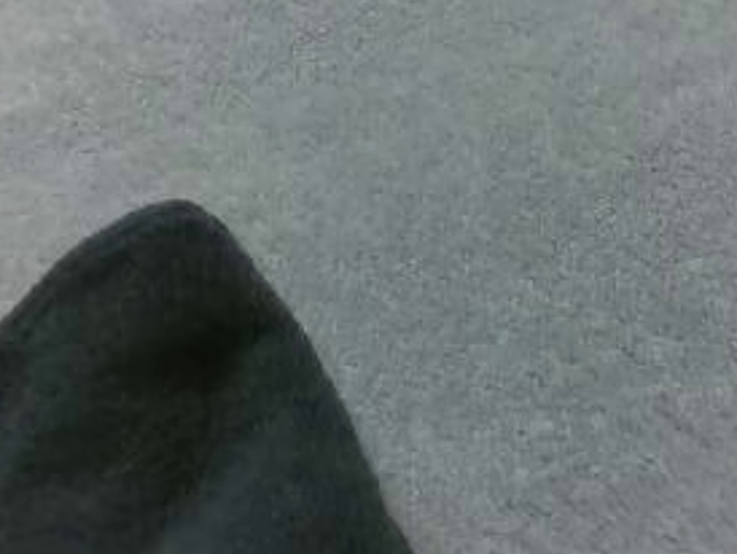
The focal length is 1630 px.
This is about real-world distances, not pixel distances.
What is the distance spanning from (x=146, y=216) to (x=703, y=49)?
0.598 feet

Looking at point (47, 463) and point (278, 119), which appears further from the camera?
point (278, 119)

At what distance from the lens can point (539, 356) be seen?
0.399 meters

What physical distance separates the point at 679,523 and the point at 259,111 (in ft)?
0.617

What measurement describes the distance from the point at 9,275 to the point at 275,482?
0.525 feet

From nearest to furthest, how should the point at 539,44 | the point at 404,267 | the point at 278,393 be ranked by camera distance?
1. the point at 278,393
2. the point at 404,267
3. the point at 539,44

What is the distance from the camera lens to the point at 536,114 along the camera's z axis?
458 millimetres

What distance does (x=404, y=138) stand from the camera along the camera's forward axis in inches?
18.18

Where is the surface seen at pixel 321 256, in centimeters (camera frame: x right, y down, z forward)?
(-1.2, -0.5, 43.7)

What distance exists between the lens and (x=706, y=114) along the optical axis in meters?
0.444

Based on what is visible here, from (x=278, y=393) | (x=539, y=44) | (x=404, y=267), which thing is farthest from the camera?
(x=539, y=44)

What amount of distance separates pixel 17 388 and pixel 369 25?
190mm

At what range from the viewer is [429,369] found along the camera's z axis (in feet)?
1.325

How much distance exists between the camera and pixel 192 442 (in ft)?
1.094

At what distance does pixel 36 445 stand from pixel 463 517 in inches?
3.75

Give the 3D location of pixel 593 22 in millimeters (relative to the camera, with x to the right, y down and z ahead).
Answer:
(66, -75, 479)

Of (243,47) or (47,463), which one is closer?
(47,463)

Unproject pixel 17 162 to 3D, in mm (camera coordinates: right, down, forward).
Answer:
(-100, -33, 487)

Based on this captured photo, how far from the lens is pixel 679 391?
38.4 cm

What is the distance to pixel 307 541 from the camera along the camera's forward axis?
1.019ft

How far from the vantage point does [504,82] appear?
1.541 feet

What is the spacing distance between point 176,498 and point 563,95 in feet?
0.618

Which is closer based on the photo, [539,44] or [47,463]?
[47,463]
